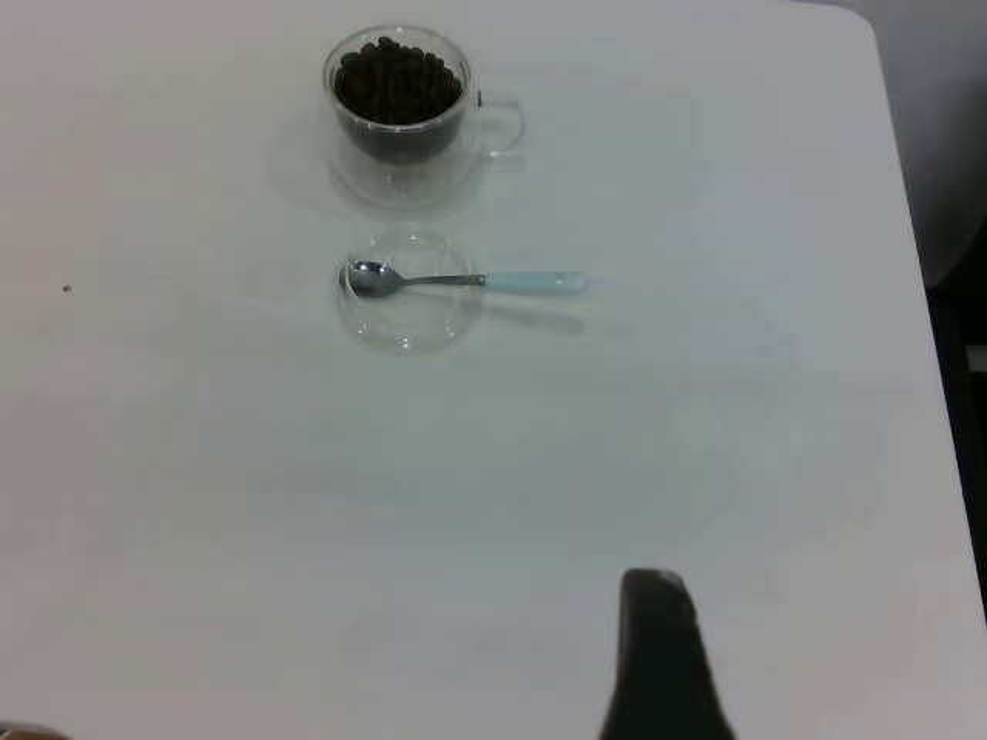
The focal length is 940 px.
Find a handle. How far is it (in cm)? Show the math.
Position in the image: (552, 284)
Edge pixels: (485, 282), (586, 282)
Apparent size = 586 - 485 = 101 px
Real size ≈ 6.1 cm
Distance from the camera = focal length · real size / apparent size = 940 · 6.1 / 101 = 56.8 cm
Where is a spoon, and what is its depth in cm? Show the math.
Position in the image: (372, 278)
Edge pixels: (349, 279), (586, 279)
Apparent size = 586 - 349 = 237 px
Real size ≈ 14.1 cm
Distance from the camera = focal length · real size / apparent size = 940 · 14.1 / 237 = 55.9 cm
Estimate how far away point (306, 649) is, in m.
0.45
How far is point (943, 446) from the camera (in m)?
0.52
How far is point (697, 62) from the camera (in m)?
0.67
